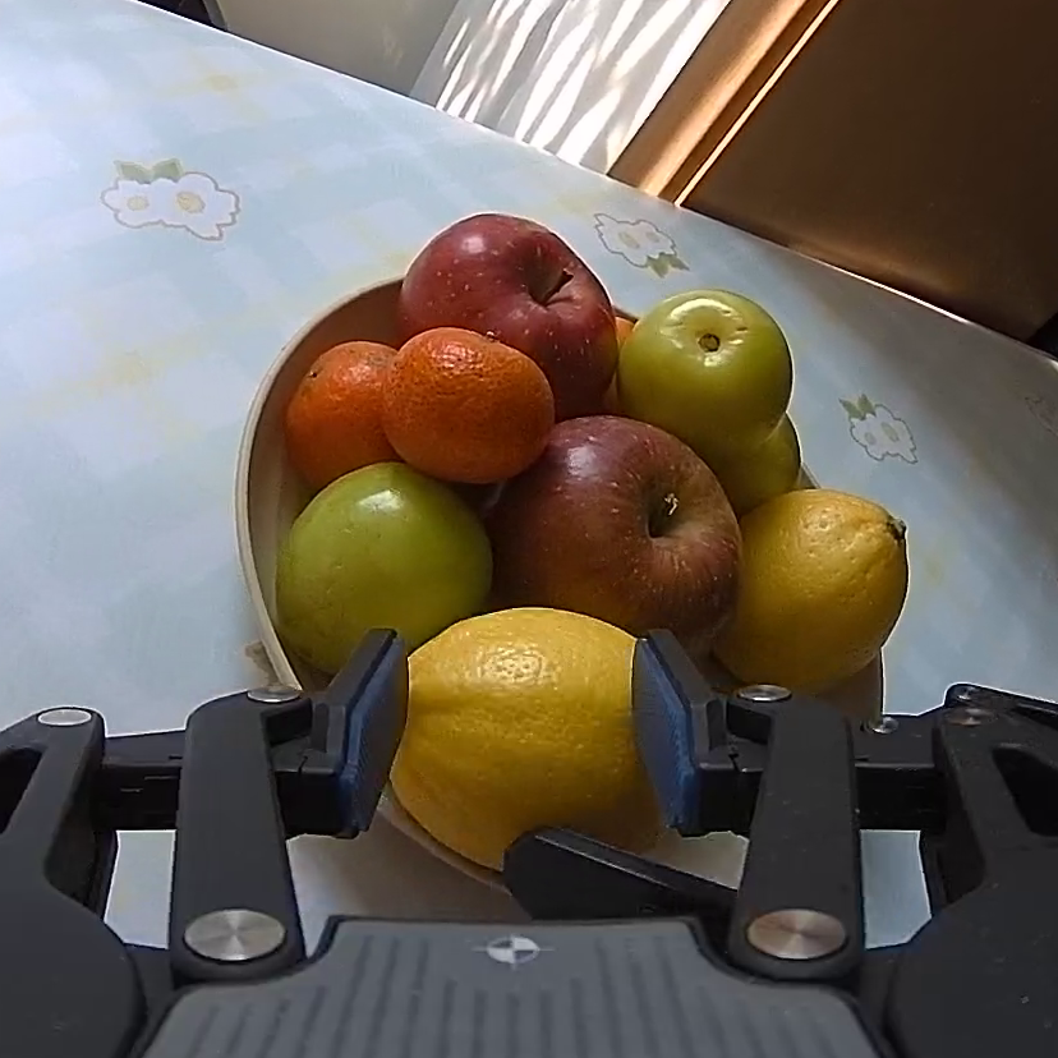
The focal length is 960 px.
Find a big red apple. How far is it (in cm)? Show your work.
Pixel: (507, 280)
Edges: (418, 254), (616, 353)
Apparent size = sqrt((616 - 418)^2 + (353 - 254)^2) = 221 px
Real size ≈ 5.7 cm
Distance = focal length * real size / apparent size = 960 * 5.7 / 221 = 24.8 cm
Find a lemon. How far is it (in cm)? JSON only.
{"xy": [515, 743], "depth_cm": 15.2}
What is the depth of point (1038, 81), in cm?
43.7
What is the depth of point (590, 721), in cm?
15.3
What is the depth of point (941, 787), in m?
0.09
